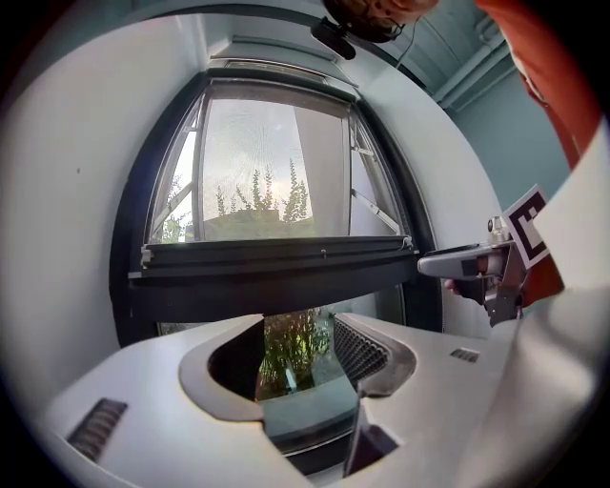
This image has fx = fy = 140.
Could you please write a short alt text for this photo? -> A gripper's view of a dark-framed window with greenery outside, with a person and another gripper at the right.
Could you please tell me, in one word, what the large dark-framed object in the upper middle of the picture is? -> Window
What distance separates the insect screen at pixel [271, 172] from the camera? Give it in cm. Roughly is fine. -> 56 centimeters.
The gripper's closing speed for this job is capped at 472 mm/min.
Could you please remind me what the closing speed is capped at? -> 472 mm/min
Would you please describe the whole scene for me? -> A wide-angle camera looks past a pair of pale gripper jaws toward a window with a dark frame set in a white wall. Plants and a cloudy sky can be seen through the glass. On the right, a person in orange-red clothing is partly in view, near another gripper with a black-and-white marker.
